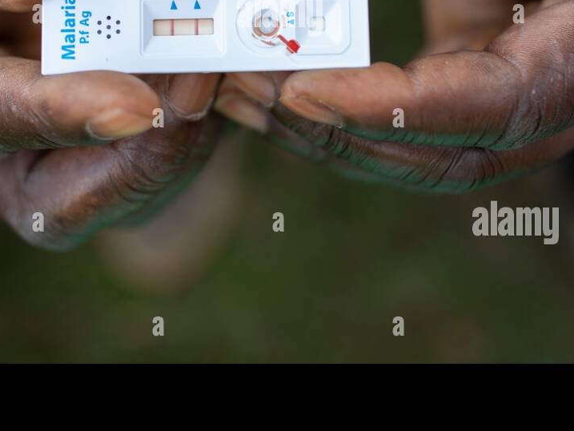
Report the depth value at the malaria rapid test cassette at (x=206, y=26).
approx. 9.5 in
